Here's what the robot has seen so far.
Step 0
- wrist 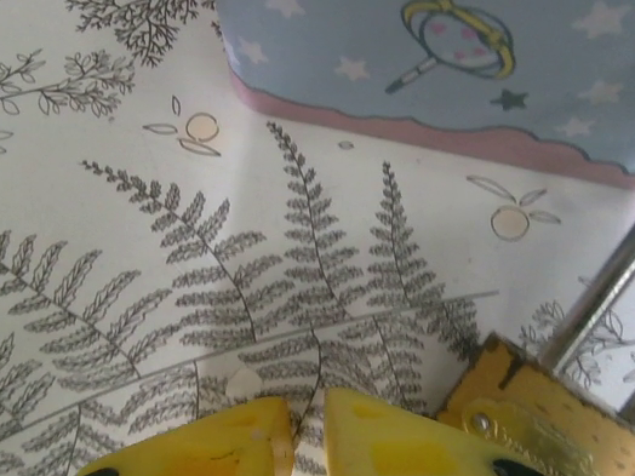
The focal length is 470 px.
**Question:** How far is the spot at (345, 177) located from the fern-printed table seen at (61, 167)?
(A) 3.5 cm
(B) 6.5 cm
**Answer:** (B) 6.5 cm

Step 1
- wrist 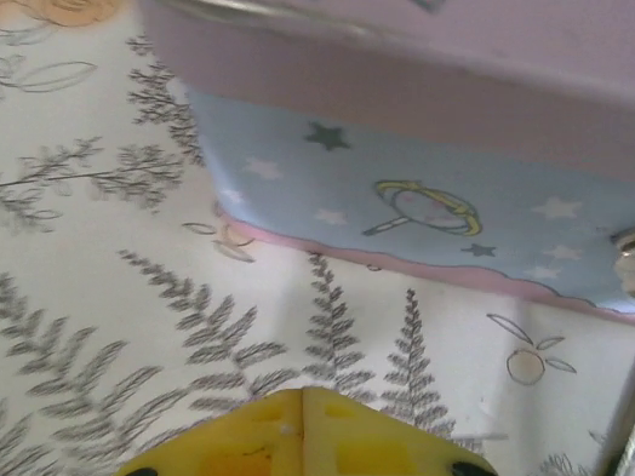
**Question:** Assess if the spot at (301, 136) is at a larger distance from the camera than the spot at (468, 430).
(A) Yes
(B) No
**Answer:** (B) No

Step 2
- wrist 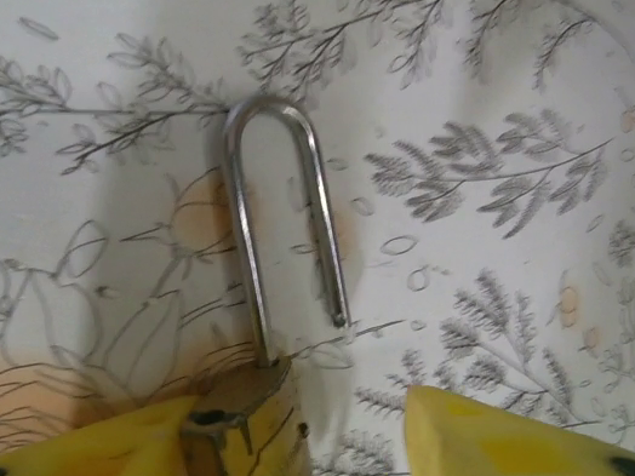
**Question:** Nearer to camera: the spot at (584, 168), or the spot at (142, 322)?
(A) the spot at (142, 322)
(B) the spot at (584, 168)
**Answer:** (A) the spot at (142, 322)

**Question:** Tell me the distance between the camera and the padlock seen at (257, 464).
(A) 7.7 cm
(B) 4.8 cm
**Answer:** (A) 7.7 cm

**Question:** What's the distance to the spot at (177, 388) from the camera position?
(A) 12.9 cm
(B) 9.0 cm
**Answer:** (B) 9.0 cm

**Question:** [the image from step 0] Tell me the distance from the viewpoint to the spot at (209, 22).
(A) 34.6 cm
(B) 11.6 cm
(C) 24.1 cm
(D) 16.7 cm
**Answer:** (B) 11.6 cm

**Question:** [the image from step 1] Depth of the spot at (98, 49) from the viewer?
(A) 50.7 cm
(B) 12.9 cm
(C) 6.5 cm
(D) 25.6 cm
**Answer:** (B) 12.9 cm

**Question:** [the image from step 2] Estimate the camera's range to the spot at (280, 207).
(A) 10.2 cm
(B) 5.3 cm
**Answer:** (A) 10.2 cm

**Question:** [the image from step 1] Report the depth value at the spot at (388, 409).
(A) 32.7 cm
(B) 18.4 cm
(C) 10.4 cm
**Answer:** (C) 10.4 cm

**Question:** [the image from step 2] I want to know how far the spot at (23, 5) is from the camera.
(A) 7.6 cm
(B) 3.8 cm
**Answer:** (A) 7.6 cm

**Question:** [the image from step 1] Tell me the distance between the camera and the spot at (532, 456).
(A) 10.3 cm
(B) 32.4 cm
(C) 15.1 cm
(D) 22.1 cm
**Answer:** (A) 10.3 cm

